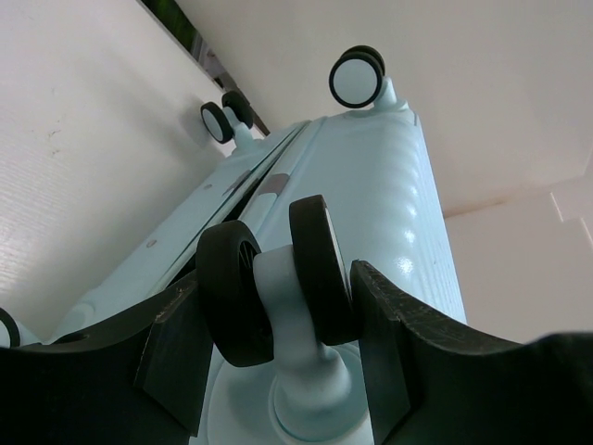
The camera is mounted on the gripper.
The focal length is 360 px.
depth of the black twin spinner wheel at (x=320, y=269)
Answer in inches. Tell me briefly. -> Estimated at 4.3in.
Let me know the depth of the spot at pixel (x=15, y=172). Answer in inches. Tell me briefly. -> Close to 10.4in.
Could you work out the distance between the spot at pixel (x=147, y=155) and the black twin spinner wheel at (x=320, y=269)? Answer in inches. Answer in a sentence. -> That's roughly 13.2in.
what depth is the spot at pixel (x=245, y=20) at
Answer in inches. Tell me briefly. -> Somewhere near 19.4in.
Seen from the camera, which is farther off, the spot at pixel (x=147, y=155) or the spot at pixel (x=579, y=126)? Answer in a sentence. -> The spot at pixel (x=579, y=126) is the farther one.
